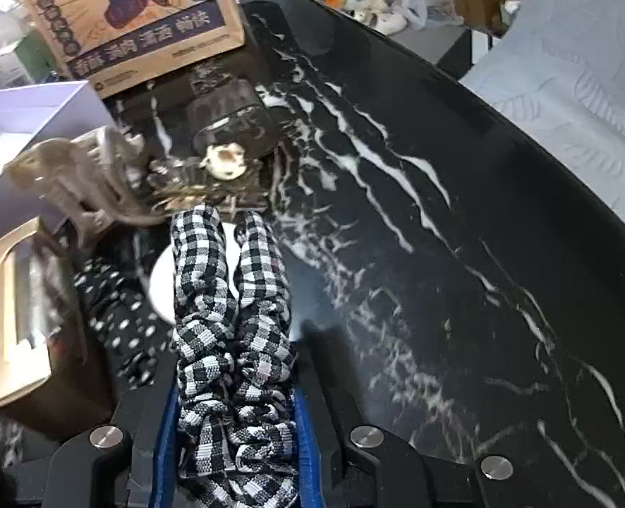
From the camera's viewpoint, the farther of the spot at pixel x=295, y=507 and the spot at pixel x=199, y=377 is the spot at pixel x=295, y=507.
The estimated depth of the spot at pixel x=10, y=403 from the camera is 12.7 cm.
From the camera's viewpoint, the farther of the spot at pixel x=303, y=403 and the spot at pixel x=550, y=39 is the spot at pixel x=550, y=39.
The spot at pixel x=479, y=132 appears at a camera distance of 21.5 cm.
